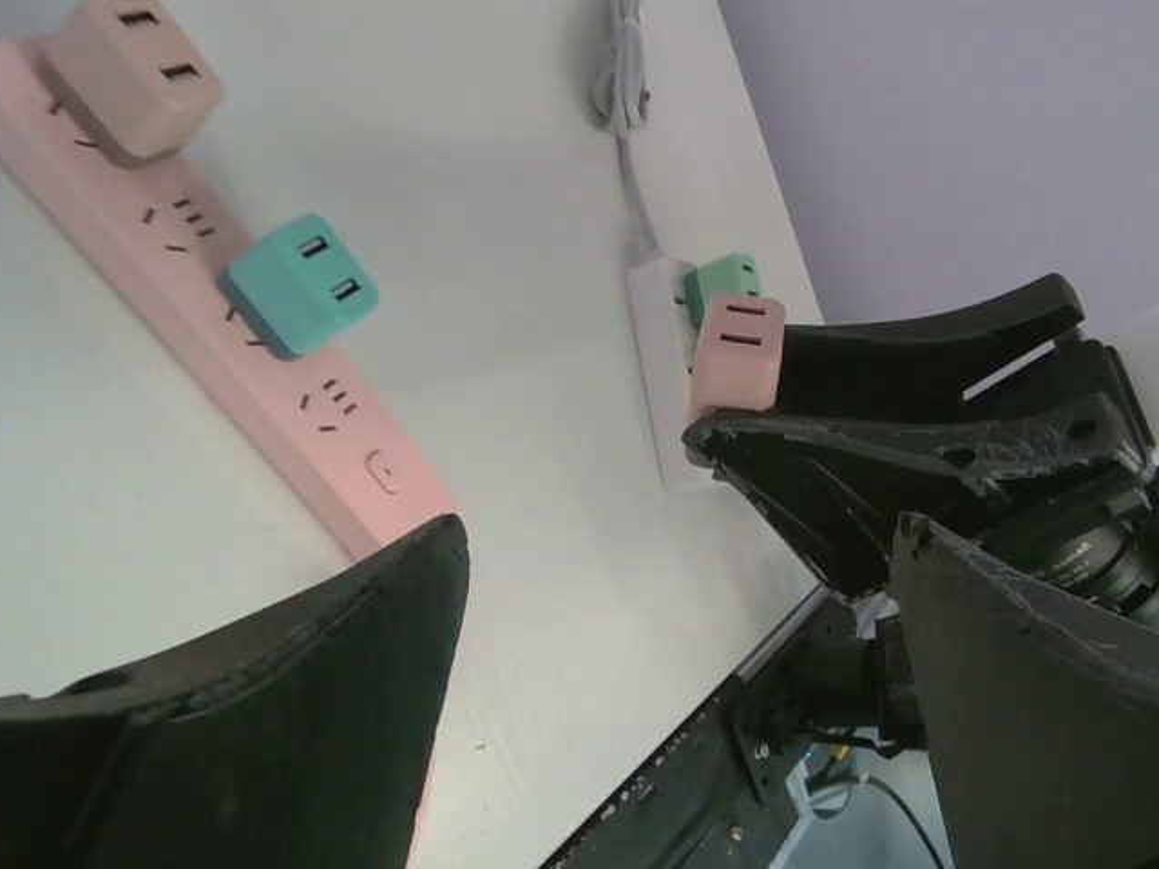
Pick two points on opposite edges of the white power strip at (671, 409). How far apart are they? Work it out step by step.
Real size ≈ 16.2 cm
Edges: (657, 256), (680, 493)
Size in the image = √((680 - 657)² + (493 - 256)²) = 238 px
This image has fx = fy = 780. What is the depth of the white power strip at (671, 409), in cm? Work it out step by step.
Depth = focal length × real size / size in the image = 780 × 16.2 / 238 = 53.1 cm
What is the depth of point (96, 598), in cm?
26.5
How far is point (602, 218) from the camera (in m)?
0.530
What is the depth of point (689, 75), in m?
0.663
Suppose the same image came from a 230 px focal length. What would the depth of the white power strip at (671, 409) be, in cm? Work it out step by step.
Depth = focal length × real size / size in the image = 230 × 16.2 / 238 = 15.7 cm
